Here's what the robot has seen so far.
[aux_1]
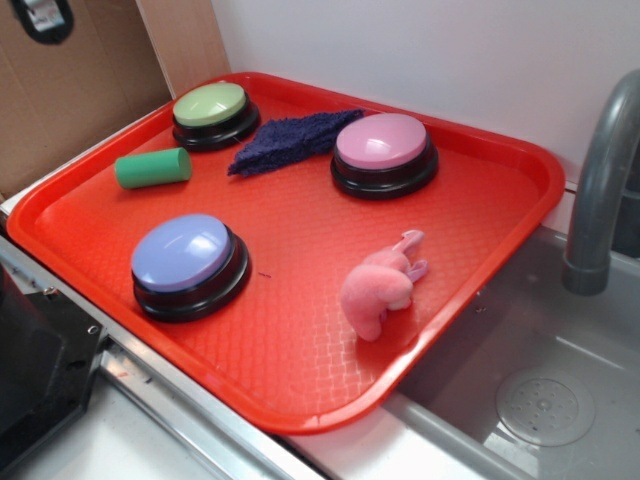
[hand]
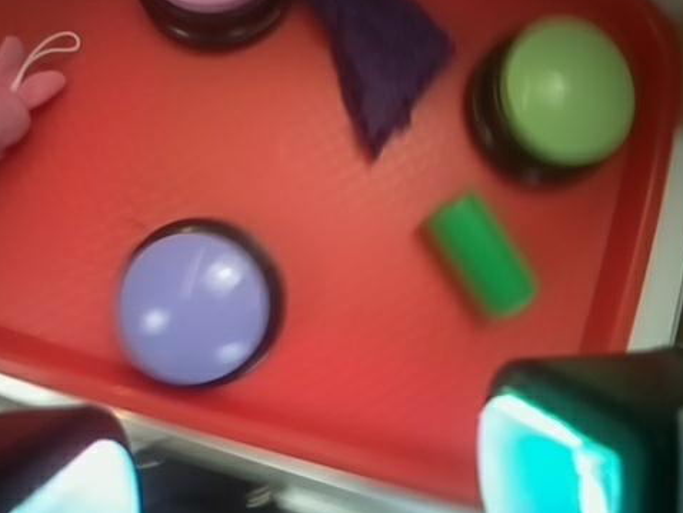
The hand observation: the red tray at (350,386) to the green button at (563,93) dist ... 0.198 m
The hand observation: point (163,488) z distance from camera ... 0.239 m
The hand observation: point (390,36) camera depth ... 0.273 m
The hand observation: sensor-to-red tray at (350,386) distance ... 0.272 m
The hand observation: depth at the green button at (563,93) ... 0.251 m
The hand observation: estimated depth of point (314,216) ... 0.278 m
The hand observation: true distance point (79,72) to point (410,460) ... 0.300 m
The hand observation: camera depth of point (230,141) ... 0.275 m
